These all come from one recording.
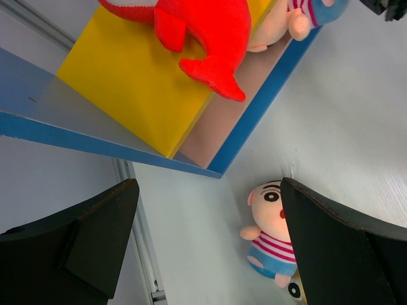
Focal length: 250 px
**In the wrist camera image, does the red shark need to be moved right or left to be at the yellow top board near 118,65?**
left

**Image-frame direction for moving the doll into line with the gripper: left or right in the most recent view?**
left

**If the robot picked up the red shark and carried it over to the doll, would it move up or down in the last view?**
down

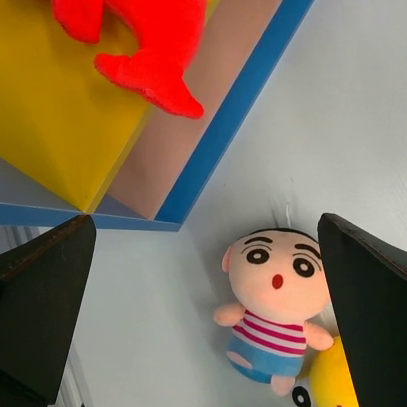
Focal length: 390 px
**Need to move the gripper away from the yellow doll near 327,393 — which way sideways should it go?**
left

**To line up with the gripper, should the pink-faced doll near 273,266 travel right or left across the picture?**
left

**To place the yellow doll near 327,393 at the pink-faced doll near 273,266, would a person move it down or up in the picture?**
up

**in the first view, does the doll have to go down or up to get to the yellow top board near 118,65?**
up

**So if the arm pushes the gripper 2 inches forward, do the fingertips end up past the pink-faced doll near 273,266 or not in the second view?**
no

